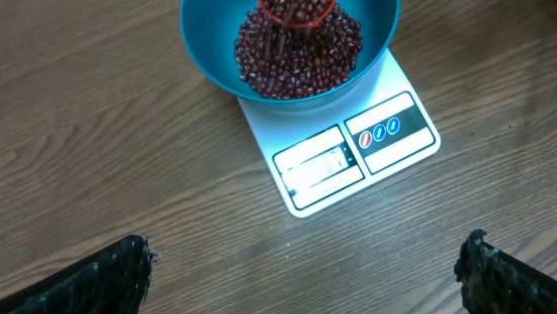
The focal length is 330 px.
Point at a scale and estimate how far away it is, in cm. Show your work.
Location: (335, 147)
Opposite edges: (265, 161), (414, 92)
Apparent size = √((414 − 265)² + (161 − 92)²) = 164 px
Real size ≈ 15.1 cm
Distance from the camera = focal length × real size ÷ apparent size = 330 × 15.1 ÷ 164 = 30.4 cm
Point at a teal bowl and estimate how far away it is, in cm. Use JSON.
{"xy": [219, 1], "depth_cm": 28.7}
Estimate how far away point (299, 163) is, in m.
0.30
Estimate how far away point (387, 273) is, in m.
0.28
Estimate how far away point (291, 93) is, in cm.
27.9
